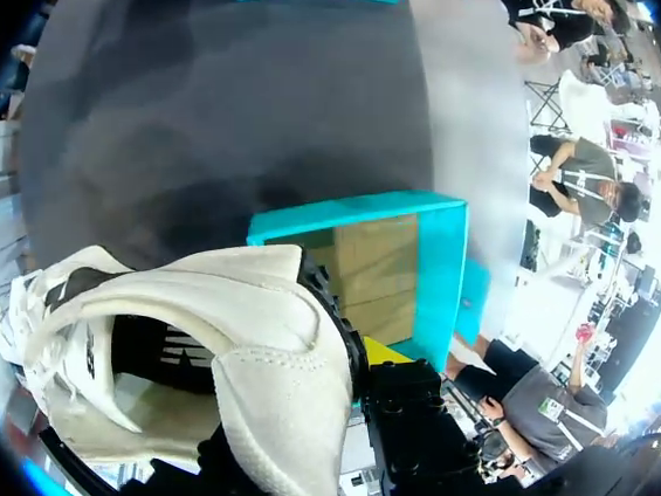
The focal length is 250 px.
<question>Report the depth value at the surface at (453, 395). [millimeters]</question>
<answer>~2093 millimeters</answer>
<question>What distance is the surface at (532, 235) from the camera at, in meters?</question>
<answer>~1.232 meters</answer>
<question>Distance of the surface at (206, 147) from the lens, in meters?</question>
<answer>~0.331 meters</answer>
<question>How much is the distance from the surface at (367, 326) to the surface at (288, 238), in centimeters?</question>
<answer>~26.4 centimeters</answer>
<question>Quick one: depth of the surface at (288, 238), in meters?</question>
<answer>~0.404 meters</answer>
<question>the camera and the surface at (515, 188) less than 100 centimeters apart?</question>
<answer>Yes</answer>
